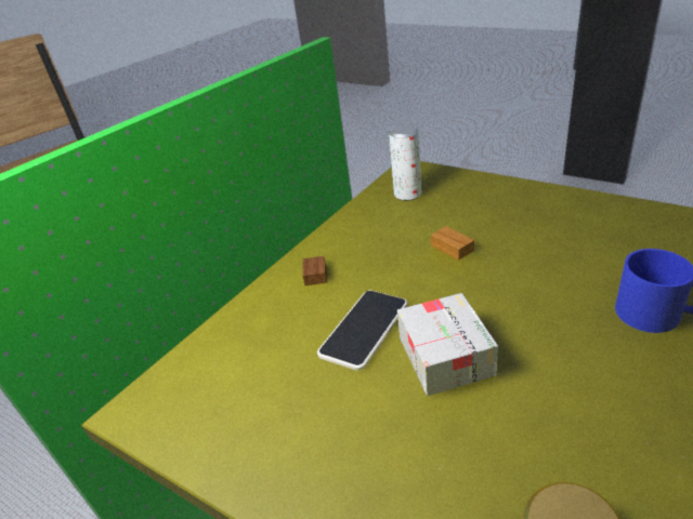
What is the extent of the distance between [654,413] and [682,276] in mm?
201

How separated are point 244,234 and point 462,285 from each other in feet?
1.530

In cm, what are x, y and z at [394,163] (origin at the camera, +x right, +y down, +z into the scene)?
(8.9, -17.6, 96.9)

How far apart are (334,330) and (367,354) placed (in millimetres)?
69

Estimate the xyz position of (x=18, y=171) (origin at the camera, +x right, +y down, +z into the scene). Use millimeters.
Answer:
(-406, -110, 693)

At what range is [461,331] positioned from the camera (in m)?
0.628

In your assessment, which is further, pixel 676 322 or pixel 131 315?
pixel 131 315

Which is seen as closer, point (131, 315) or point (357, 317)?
point (357, 317)

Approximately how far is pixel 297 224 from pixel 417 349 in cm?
62.1

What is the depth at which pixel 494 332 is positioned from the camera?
27.19 inches

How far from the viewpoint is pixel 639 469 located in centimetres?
50.8

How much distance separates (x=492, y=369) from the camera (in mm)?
622

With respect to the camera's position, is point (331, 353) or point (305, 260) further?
point (305, 260)

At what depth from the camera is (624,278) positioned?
2.149 feet

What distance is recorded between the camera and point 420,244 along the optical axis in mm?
879

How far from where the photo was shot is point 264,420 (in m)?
0.627

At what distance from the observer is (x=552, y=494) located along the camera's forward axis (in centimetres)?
46.6
